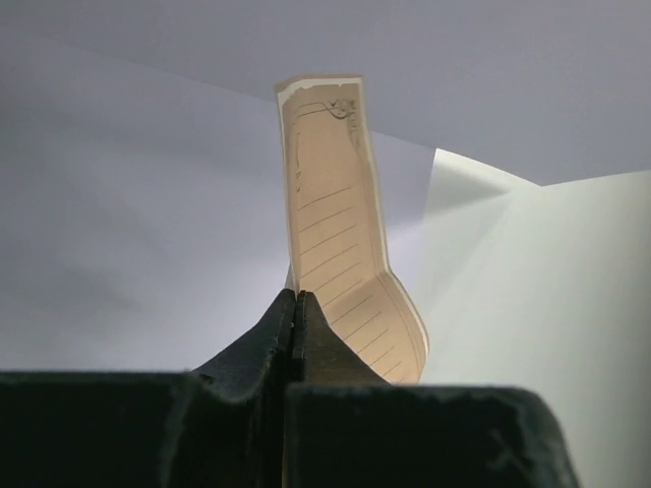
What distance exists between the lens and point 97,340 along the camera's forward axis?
2.195 ft

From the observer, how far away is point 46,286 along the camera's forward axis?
0.643 meters

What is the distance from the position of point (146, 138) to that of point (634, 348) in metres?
1.471

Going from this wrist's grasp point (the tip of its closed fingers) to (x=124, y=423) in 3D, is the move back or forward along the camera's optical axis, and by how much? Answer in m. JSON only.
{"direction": "back", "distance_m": 0.118}

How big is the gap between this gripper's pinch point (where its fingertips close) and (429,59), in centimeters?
56.3

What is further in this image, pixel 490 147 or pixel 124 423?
pixel 490 147

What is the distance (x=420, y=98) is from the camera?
729 mm

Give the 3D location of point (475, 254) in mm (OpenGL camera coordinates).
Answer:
(366, -26, -1081)

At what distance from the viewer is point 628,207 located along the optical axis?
133.7cm

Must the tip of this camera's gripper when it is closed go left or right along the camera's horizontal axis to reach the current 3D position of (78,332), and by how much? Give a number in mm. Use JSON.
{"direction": "left", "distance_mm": 368}

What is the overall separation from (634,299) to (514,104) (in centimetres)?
97.9

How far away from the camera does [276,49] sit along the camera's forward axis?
638 mm

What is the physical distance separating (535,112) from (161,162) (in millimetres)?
626

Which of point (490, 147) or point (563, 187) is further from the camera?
point (563, 187)

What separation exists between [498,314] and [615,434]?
0.611 metres

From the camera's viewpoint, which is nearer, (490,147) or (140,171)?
(140,171)

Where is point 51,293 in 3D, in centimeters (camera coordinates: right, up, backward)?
(-41.2, -7.4, -64.5)

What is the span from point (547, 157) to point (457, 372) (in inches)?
20.77

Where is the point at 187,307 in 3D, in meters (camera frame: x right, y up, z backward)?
(-0.232, -0.107, -0.731)

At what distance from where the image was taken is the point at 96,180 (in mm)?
679

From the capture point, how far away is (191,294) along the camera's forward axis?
735 millimetres

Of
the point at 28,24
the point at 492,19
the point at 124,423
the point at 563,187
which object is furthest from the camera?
the point at 563,187

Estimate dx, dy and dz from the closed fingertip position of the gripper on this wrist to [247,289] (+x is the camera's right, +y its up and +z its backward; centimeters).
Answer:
(-12.9, -6.2, -62.9)

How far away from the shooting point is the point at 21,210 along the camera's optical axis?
0.634 meters

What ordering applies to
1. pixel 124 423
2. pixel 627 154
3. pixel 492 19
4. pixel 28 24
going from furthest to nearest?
1. pixel 627 154
2. pixel 28 24
3. pixel 492 19
4. pixel 124 423

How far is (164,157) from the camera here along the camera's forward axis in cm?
72.6

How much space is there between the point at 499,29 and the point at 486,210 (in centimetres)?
61.8
